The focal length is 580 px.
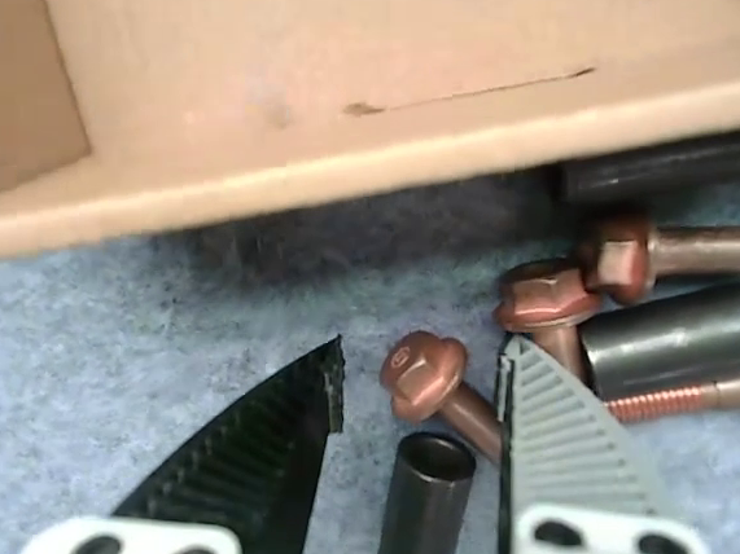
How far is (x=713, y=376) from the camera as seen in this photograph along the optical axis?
116mm

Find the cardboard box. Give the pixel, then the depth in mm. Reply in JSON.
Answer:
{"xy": [344, 168], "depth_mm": 65}

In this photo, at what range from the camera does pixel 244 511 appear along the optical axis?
0.086 metres

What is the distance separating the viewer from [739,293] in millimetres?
113

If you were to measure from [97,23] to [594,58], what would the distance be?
0.302 feet

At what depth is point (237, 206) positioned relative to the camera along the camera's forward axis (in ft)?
0.220

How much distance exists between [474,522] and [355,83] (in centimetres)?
10.8

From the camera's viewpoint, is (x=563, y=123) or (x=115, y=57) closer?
(x=563, y=123)

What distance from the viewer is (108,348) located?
134mm

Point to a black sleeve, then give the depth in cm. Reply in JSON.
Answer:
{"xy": [427, 509], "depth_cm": 12.7}

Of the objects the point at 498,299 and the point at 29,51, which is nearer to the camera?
the point at 29,51

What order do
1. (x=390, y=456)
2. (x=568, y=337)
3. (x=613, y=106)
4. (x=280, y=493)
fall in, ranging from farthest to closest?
(x=390, y=456) → (x=568, y=337) → (x=280, y=493) → (x=613, y=106)

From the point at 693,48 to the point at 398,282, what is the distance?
0.231 feet

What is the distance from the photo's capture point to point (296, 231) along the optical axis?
0.123 m

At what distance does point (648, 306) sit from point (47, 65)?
12.2 centimetres

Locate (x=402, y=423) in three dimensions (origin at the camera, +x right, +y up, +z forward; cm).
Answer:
(0.8, -3.5, 13.8)

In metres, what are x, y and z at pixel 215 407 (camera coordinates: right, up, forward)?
(-0.036, -0.031, 0.138)

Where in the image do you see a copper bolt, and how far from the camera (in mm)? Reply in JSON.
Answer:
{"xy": [432, 386], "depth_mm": 116}

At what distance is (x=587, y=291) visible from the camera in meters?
0.112

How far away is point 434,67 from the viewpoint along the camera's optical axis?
10.9 cm
